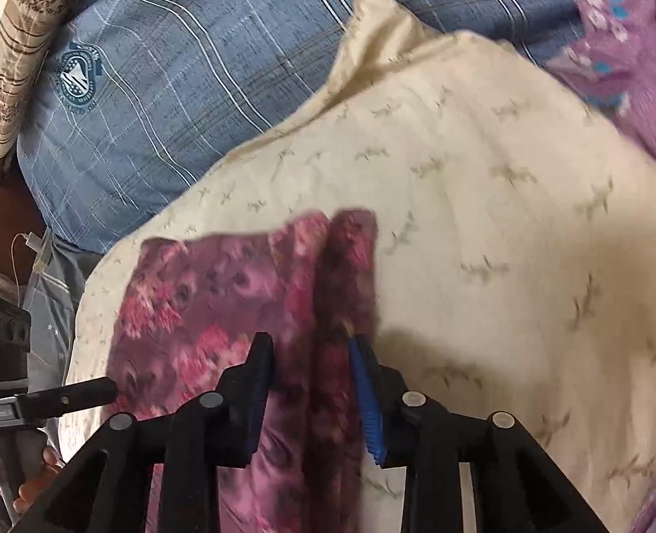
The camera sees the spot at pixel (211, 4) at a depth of 23 centimetres.
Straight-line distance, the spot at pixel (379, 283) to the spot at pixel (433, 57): 19 centimetres.
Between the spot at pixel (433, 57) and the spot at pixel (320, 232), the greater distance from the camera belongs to the spot at pixel (433, 57).
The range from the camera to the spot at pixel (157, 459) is 6 centimetres.
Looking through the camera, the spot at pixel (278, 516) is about 9 centimetres away.
